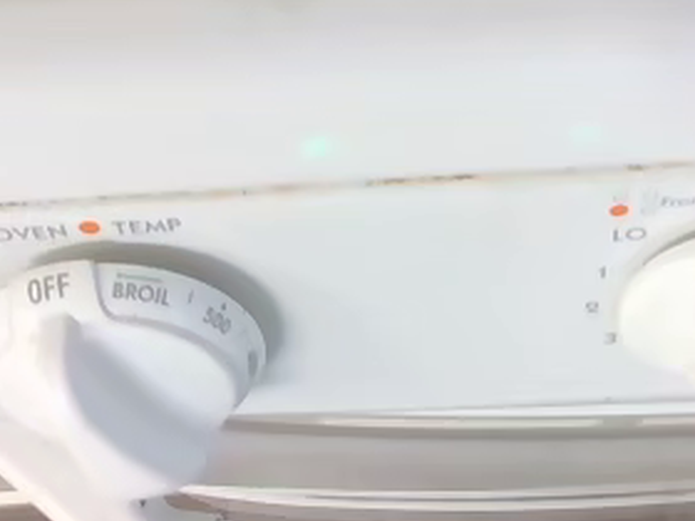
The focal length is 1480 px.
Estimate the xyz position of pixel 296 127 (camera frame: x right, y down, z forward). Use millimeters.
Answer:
(-9, -25, 277)

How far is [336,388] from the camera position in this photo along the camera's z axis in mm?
353

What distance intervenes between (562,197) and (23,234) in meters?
0.108

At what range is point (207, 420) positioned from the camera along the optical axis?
319mm

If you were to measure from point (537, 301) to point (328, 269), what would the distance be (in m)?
0.047

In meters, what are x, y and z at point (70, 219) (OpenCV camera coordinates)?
(-0.055, -0.008, 0.296)

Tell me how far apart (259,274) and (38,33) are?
7.0 cm

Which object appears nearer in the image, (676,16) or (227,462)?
(676,16)

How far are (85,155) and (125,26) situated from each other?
0.027 m

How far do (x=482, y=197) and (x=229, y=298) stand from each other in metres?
0.057

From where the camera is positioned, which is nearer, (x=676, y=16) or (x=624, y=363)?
(x=676, y=16)

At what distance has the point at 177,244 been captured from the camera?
0.995 ft

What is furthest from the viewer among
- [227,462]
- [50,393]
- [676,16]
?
[227,462]

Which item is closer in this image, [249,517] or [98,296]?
[98,296]

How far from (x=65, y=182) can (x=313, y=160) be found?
1.90 inches

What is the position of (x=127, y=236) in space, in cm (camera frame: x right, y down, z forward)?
(-4.4, -0.5, 30.1)

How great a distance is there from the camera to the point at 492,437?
0.392 meters

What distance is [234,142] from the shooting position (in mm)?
280

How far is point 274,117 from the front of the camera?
0.275 m

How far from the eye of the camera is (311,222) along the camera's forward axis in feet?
0.979

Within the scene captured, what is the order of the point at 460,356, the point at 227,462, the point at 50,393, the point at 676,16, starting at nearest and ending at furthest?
the point at 676,16
the point at 50,393
the point at 460,356
the point at 227,462

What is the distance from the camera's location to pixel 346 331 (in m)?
0.331

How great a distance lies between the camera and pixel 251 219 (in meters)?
0.297
